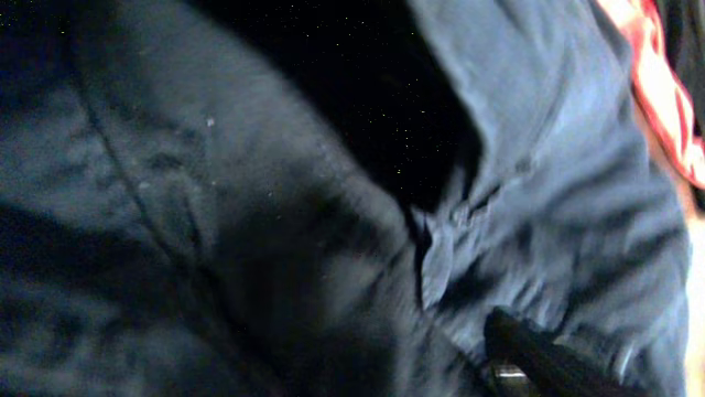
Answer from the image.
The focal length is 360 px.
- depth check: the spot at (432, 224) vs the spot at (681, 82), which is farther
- The spot at (681, 82).
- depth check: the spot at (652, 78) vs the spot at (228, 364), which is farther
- The spot at (652, 78).
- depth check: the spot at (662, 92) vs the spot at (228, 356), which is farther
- The spot at (662, 92).
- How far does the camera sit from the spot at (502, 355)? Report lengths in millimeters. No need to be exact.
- 82mm.
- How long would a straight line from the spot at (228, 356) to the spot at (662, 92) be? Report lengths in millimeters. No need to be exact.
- 410mm.
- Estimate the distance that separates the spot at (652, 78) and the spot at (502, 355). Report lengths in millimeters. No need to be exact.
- 357mm.
